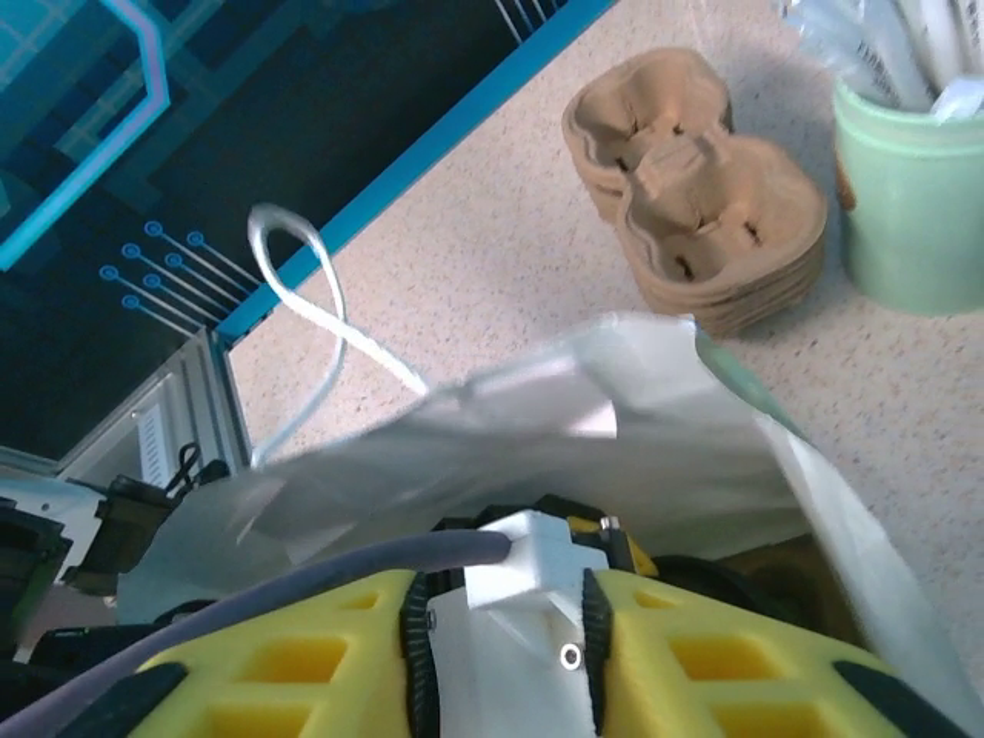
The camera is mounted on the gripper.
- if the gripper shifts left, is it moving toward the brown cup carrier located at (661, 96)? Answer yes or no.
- No.
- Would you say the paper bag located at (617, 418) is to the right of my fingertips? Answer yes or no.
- Yes.
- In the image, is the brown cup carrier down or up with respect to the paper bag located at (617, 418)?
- Up.
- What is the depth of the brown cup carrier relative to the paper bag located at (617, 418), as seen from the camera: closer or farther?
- Farther.
